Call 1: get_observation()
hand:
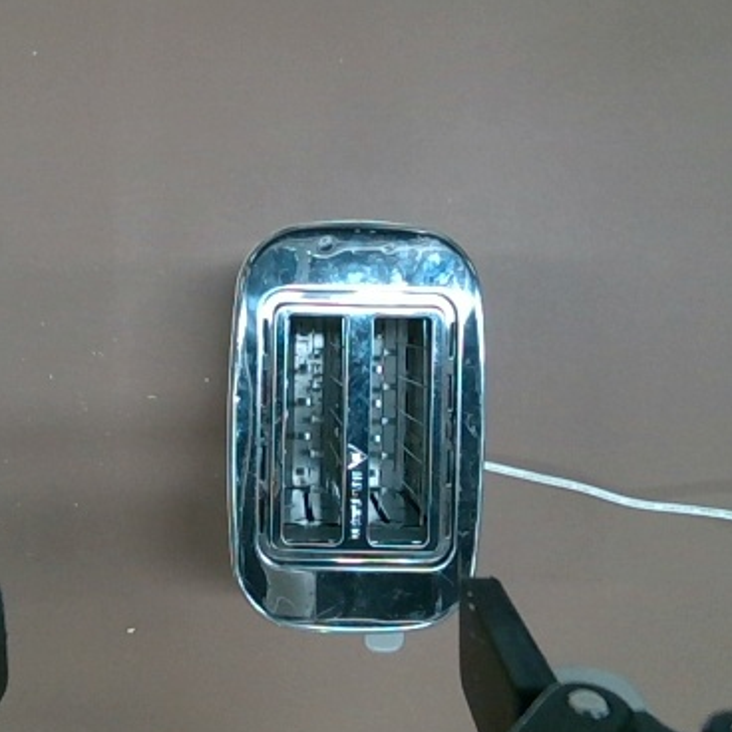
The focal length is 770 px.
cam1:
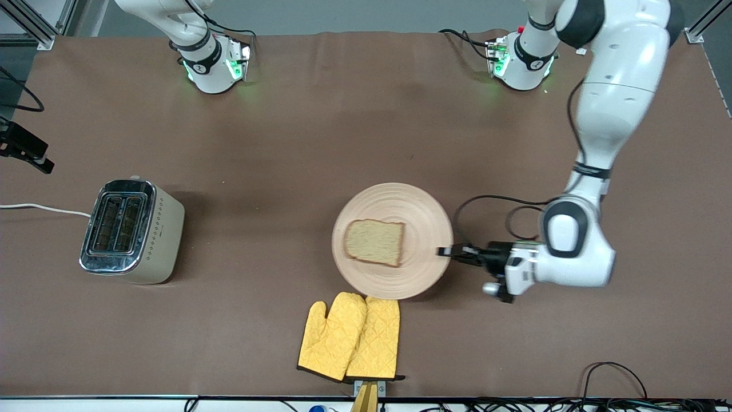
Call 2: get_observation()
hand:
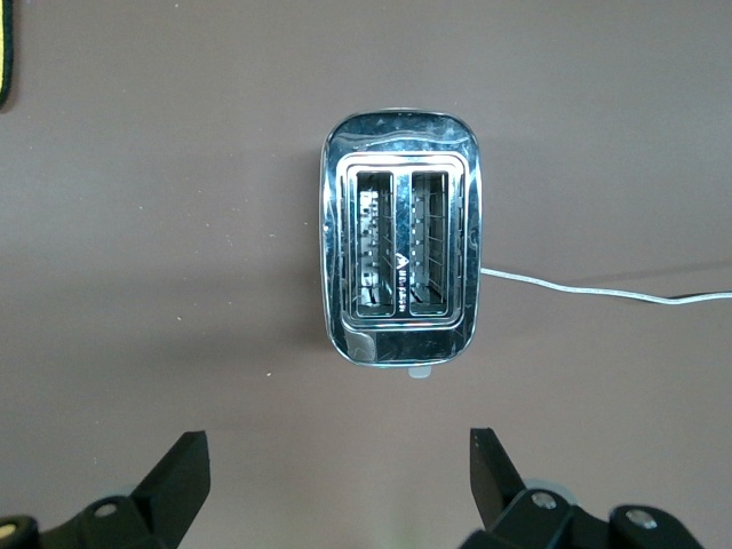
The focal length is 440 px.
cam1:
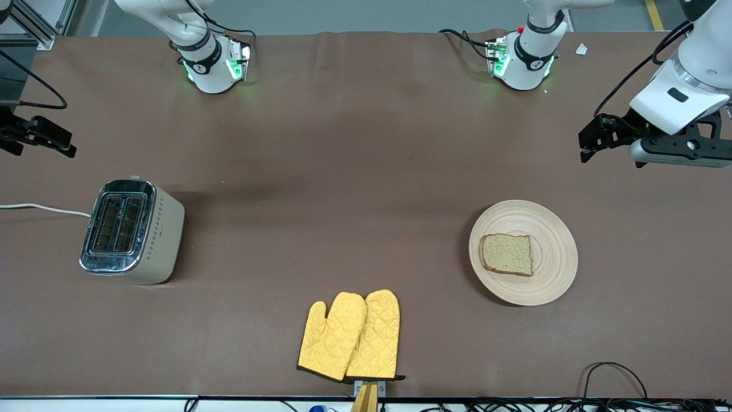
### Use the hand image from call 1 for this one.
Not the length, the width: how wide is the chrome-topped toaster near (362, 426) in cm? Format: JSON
{"estimate_cm": 15.5}

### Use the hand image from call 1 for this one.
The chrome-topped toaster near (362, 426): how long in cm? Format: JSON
{"estimate_cm": 24.6}

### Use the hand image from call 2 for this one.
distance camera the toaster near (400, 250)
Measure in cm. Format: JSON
{"estimate_cm": 43.0}

